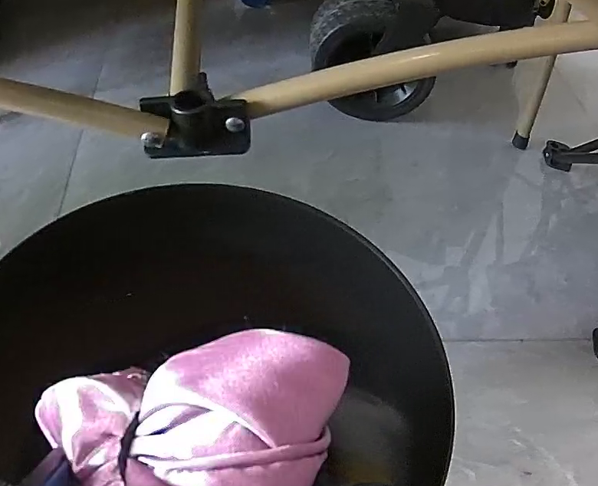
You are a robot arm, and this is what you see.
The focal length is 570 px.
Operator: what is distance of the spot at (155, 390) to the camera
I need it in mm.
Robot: Estimated at 118 mm.
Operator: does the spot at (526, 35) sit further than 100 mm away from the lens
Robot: yes
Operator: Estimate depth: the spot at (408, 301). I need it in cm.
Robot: It's about 24.3 cm away.
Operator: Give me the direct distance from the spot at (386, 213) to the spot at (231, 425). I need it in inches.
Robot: 22.5 in or so.
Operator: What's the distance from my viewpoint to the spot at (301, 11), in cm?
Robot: Looks like 99.2 cm.
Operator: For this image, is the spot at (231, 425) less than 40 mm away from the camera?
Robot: no
